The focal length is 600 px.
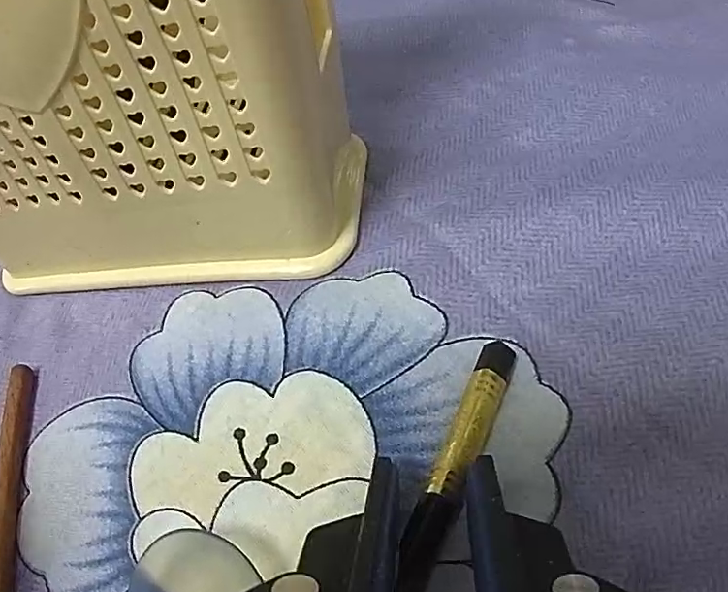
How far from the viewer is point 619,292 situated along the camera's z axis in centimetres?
14.5

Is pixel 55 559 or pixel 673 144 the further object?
pixel 673 144

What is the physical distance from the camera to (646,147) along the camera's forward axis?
175 mm

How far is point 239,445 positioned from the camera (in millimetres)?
140

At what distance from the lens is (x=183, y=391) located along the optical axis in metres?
0.152

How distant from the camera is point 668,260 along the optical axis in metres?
0.147

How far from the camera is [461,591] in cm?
11.1

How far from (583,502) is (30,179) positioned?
0.539ft

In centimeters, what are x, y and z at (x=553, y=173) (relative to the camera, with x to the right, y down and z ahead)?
(5.8, -3.8, 17.5)

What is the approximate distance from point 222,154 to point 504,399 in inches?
3.52

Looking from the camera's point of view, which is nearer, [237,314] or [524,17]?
[237,314]

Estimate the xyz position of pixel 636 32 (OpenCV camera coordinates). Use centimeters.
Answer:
(11.5, -11.7, 22.3)

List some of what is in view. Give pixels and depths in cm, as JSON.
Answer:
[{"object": "black-and-gold chopstick", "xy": [464, 443], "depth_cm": 12.7}, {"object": "cream utensil holder", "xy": [72, 64], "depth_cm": 11.4}]

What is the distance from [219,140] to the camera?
13.4 cm

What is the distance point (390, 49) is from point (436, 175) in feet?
0.280

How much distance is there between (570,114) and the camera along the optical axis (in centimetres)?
19.3

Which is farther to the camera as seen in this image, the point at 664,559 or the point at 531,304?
the point at 531,304

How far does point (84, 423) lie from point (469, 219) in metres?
0.124
